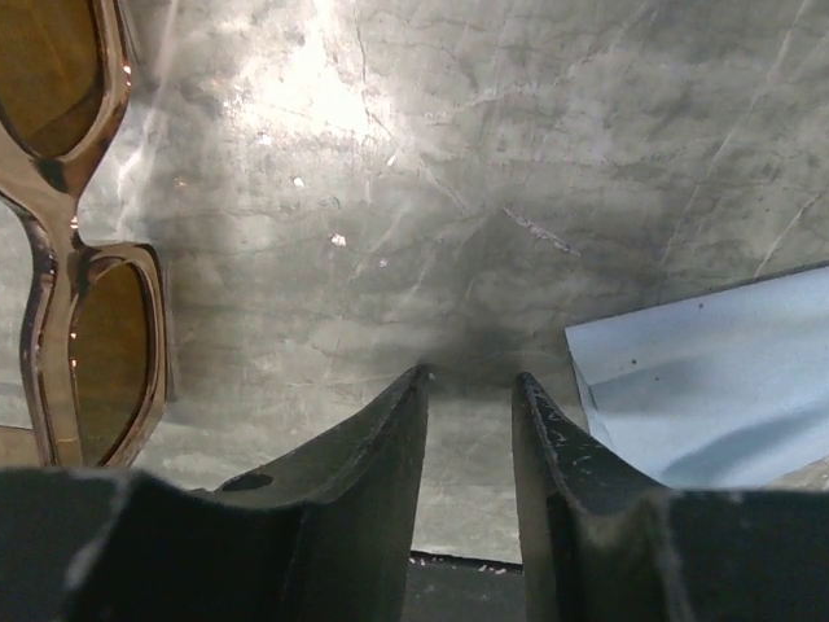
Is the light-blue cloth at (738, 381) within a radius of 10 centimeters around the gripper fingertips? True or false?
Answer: True
